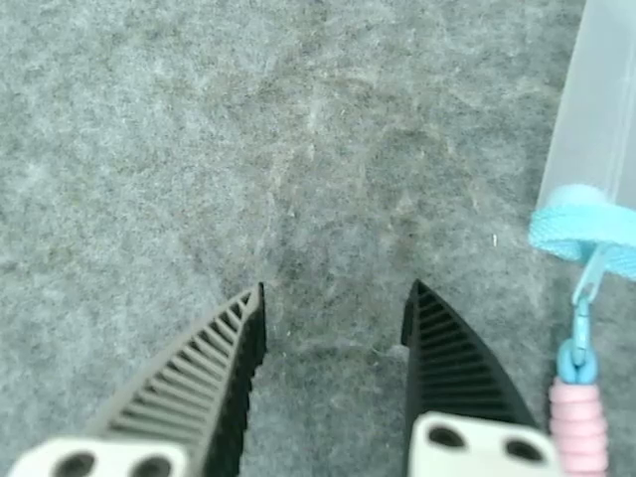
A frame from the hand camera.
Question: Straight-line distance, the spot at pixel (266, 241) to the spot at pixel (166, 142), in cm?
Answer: Somewhere around 5.0 cm.

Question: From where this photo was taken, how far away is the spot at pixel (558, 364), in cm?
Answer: Its depth is about 13.5 cm.

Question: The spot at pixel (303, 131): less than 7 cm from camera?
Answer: No

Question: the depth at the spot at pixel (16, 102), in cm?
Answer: 15.9 cm, roughly.

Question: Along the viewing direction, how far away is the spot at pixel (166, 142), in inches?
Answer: It's 6.1 in away.

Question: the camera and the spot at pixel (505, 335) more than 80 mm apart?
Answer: Yes

